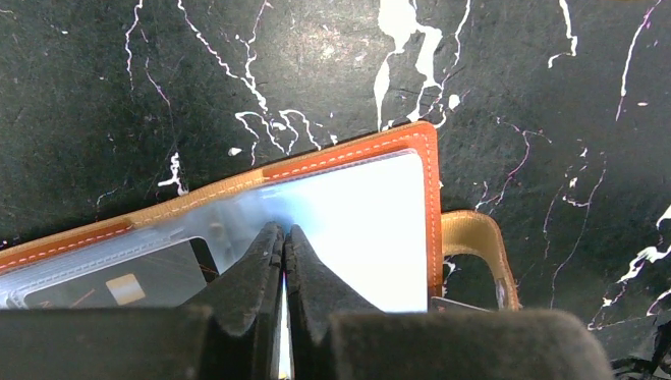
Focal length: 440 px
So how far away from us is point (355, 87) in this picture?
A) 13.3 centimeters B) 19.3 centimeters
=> A) 13.3 centimeters
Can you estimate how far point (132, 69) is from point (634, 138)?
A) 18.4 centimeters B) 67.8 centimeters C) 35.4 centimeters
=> A) 18.4 centimeters
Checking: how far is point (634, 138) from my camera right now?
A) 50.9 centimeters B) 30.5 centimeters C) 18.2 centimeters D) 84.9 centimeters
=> C) 18.2 centimeters
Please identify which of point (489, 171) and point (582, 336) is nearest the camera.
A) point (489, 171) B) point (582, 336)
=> B) point (582, 336)
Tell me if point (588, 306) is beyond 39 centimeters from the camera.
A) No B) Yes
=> A) No
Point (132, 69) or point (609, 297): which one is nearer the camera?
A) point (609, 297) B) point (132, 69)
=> B) point (132, 69)
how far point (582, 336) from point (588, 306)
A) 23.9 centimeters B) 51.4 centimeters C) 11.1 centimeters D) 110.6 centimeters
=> A) 23.9 centimeters
